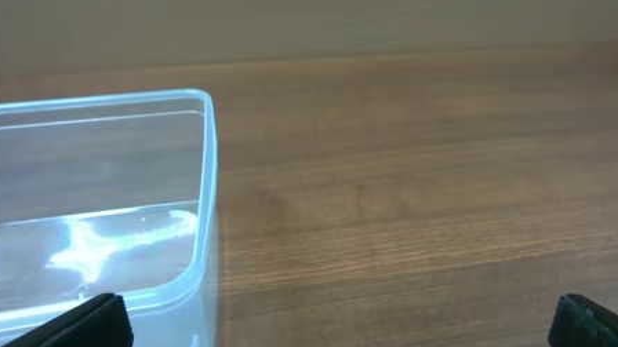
Query: Give the along-axis distance from the fingertip plane to the container at (60, 186).
[1] 23.6 centimetres
[2] 11.8 centimetres
Result: [1]
Query: does the gripper need to shift left to line up with the container at (60, 186)
[1] No
[2] Yes
Result: [2]
